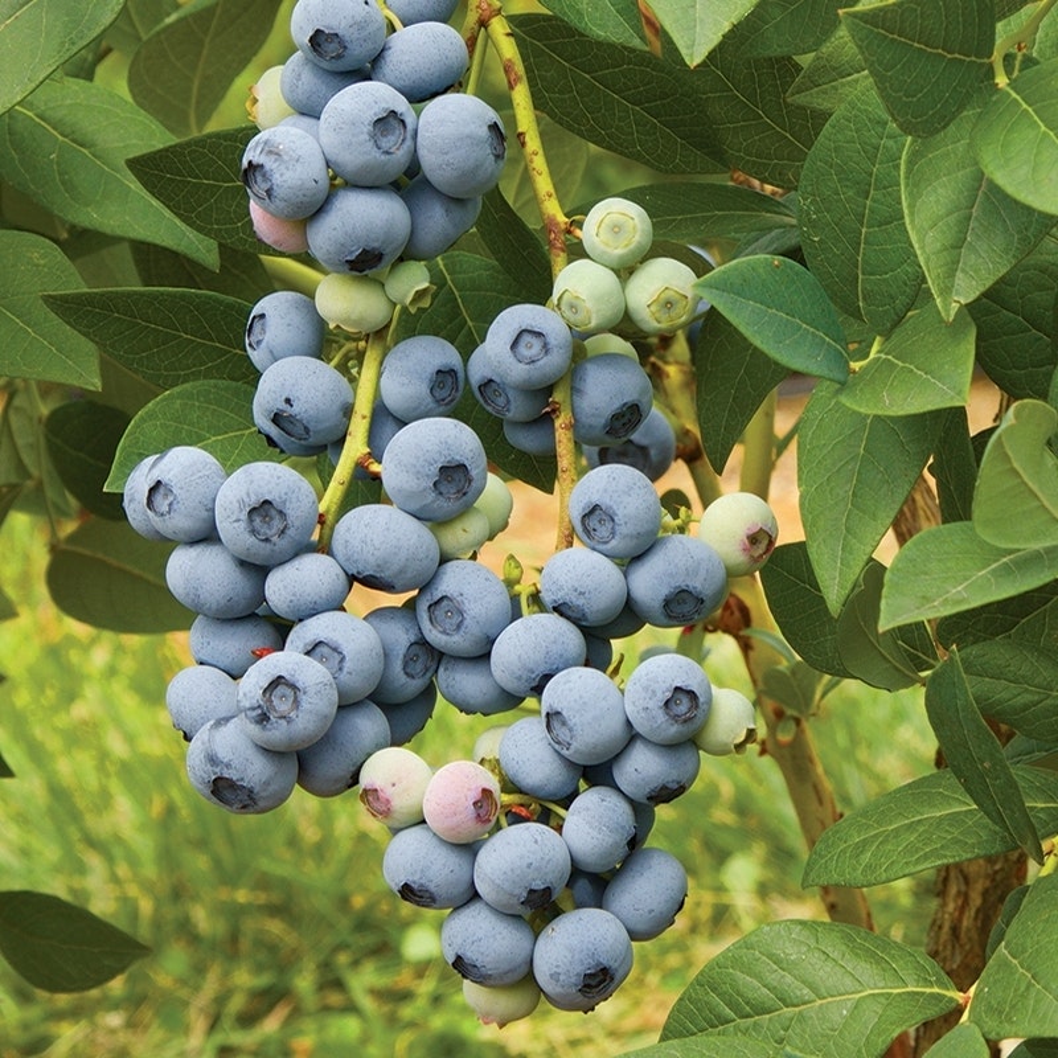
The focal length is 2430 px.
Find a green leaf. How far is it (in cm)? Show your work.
Pixel: (812, 989)
Endpoints: (677, 1000), (952, 987)
Apparent size = sqrt((952 - 677)**2 + (1000 - 987)**2) = 275 px
Physical size ~ 4.4 cm
Distance from the camera = focal length * physical size / apparent size = 2430 * 4.4 / 275 = 38.9 cm
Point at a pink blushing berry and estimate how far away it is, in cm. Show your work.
Pixel: (394, 786)
Endpoints: (393, 746), (396, 829)
Apparent size = sqrt((396 - 393)**2 + (829 - 746)**2) = 83 px
Physical size ~ 1.3 cm
Distance from the camera = focal length * physical size / apparent size = 2430 * 1.3 / 83 = 38.1 cm
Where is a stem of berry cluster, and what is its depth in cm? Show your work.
Pixel: (356, 435)
Endpoints: (324, 549), (385, 327)
Apparent size = sqrt((385 - 324)**2 + (549 - 327)**2) = 230 px
Physical size ~ 3.7 cm
Distance from the camera = focal length * physical size / apparent size = 2430 * 3.7 / 230 = 39.1 cm
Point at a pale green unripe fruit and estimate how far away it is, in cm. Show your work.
Pixel: (739, 530)
Endpoints: (725, 495), (755, 570)
Apparent size = sqrt((755 - 725)**2 + (570 - 495)**2) = 81 px
Physical size ~ 1.3 cm
Distance from the camera = focal length * physical size / apparent size = 2430 * 1.3 / 81 = 39.0 cm
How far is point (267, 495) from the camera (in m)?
0.374
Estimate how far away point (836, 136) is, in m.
0.390
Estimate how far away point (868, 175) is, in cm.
38.9
